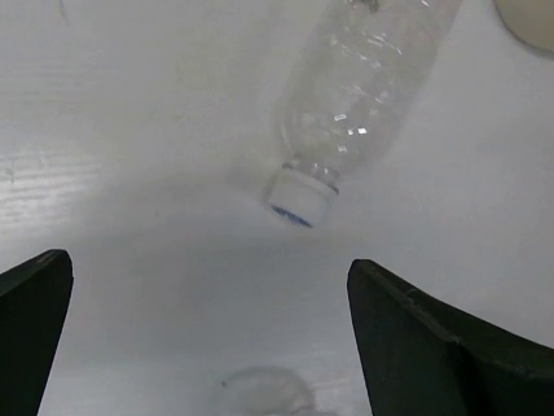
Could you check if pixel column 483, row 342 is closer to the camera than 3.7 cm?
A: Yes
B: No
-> B
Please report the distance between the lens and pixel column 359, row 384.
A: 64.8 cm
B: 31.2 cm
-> B
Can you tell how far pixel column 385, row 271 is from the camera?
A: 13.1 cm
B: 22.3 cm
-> A
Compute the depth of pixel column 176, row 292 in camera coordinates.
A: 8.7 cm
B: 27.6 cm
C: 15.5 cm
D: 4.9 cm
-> B
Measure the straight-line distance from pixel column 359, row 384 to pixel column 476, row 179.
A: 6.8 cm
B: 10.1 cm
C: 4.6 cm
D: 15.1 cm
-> D
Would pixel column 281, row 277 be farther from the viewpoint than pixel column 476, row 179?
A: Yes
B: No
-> B
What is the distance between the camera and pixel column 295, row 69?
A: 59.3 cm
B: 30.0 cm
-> B
